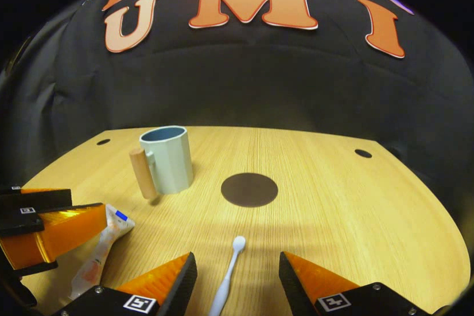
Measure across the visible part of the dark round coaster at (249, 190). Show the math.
Real span ≈ 8.3 cm
Opposite edges: (220, 190), (278, 190)
Span in pixels = 278 - 220 = 58 px
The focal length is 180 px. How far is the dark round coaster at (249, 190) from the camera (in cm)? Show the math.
Distance from the camera = focal length · real span / span in pixels = 180 · 8.3 / 58 = 25.8 cm
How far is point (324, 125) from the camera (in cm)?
47.4
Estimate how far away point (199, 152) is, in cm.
38.5
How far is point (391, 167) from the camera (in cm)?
31.3
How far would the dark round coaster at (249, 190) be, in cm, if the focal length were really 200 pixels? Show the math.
Distance from the camera = focal length · real span / span in pixels = 200 · 8.3 / 58 = 28.6 cm
